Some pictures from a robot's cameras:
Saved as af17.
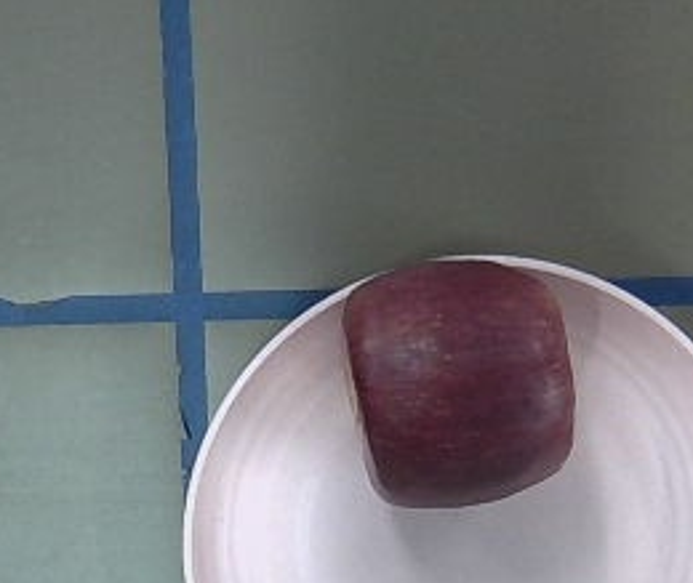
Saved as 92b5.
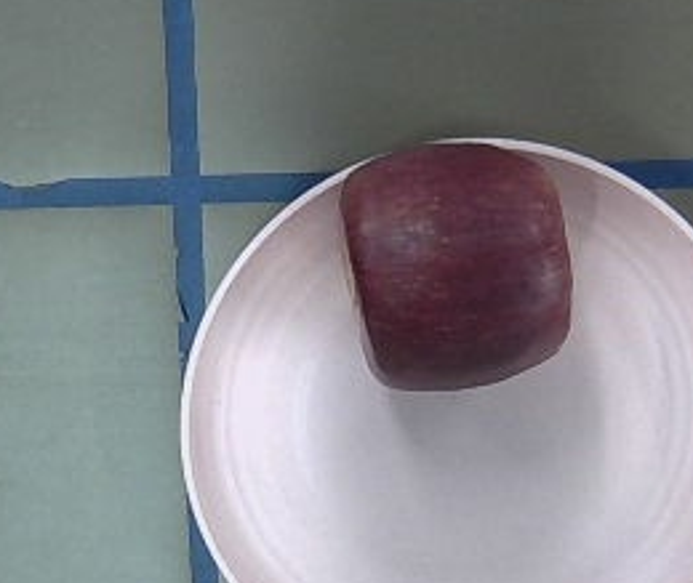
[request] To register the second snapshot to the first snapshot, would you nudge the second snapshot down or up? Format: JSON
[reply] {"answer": "down"}
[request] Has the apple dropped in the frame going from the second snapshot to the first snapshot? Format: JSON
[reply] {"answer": "yes"}
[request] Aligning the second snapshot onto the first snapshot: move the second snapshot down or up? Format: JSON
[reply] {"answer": "down"}
